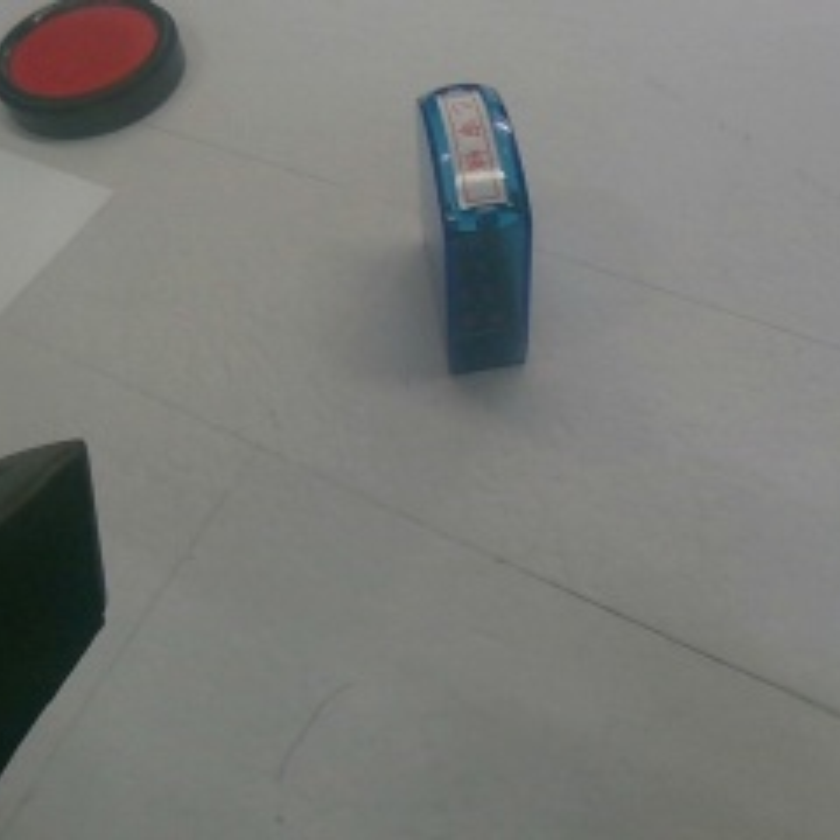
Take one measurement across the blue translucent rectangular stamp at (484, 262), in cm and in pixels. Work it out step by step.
True span ≈ 6.9 cm
Edge pixels: (455, 85), (502, 365)
Apparent span = sqrt((502 - 455)^2 + (365 - 85)^2) = 284 px
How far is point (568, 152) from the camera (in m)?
0.244
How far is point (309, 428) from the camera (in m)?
0.202
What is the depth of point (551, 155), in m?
0.243
